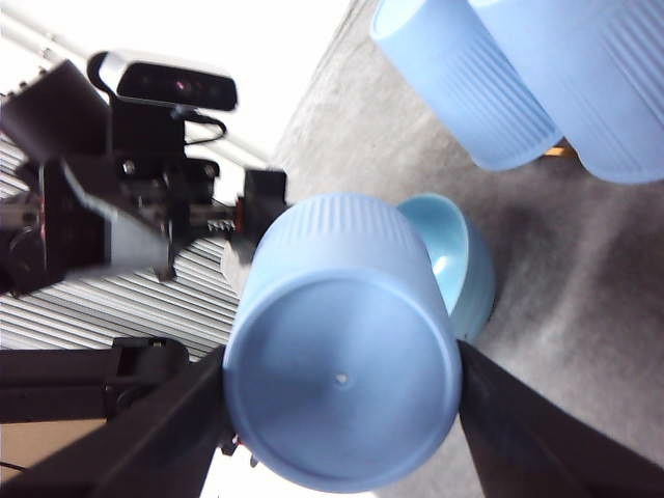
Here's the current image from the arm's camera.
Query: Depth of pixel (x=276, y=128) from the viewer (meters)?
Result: Close to 0.950 m.
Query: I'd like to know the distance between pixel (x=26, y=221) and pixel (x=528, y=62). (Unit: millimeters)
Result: Approximately 269 mm.
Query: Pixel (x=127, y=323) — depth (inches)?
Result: That's 61.5 in.
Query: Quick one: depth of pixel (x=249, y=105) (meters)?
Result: It's roughly 0.914 m from the lens.
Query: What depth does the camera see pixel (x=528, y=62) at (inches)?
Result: Estimated at 7.4 in.
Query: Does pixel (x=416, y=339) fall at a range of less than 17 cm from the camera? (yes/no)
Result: yes
